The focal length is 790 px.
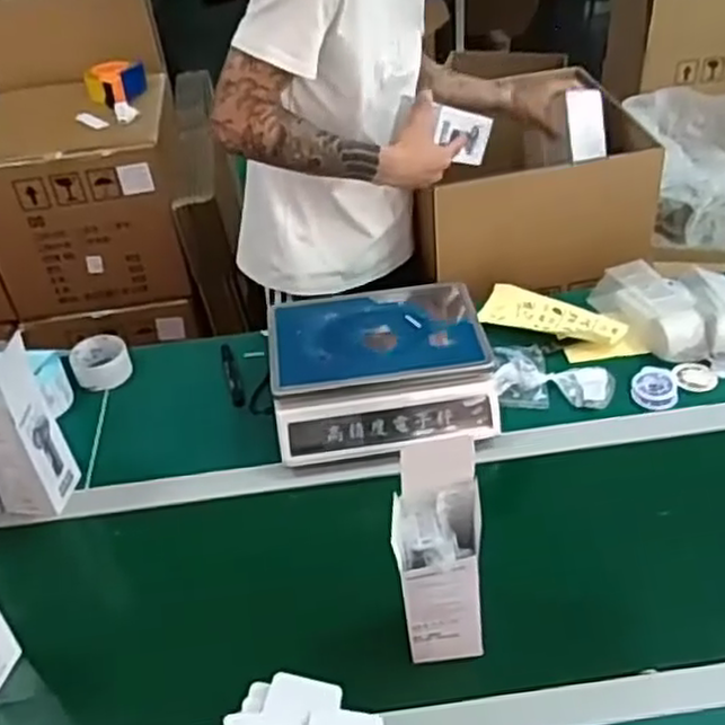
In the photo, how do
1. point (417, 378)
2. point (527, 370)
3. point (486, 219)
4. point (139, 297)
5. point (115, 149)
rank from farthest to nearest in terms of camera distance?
1. point (139, 297)
2. point (115, 149)
3. point (486, 219)
4. point (527, 370)
5. point (417, 378)

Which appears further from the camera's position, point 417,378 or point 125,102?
point 125,102

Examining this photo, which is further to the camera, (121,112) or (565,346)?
(121,112)

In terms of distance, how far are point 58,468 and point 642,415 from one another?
0.740 meters

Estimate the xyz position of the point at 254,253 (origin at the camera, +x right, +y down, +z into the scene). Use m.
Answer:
(-0.176, -0.178, 1.293)

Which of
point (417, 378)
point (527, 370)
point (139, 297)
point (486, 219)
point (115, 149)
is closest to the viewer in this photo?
point (417, 378)

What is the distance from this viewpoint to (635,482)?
1.166 metres

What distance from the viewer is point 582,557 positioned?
1239 millimetres

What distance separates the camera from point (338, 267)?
4.216 feet

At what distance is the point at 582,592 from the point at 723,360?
417 mm

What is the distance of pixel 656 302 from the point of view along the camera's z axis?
116.5 cm

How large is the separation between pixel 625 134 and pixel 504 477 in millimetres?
612

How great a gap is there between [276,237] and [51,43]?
3.175 ft

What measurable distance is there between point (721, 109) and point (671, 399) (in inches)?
48.81

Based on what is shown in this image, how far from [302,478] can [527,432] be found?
0.956ft

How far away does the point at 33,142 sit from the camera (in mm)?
1552

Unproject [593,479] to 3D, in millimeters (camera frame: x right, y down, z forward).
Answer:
(354, 180, 1218)

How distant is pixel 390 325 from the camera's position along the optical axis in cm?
106.4

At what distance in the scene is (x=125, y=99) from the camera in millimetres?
1667

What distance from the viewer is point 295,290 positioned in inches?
49.49

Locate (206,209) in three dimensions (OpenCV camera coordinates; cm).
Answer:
(-31.9, -31.4, 162.8)

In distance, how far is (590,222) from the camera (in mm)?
1299

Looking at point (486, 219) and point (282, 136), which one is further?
point (486, 219)
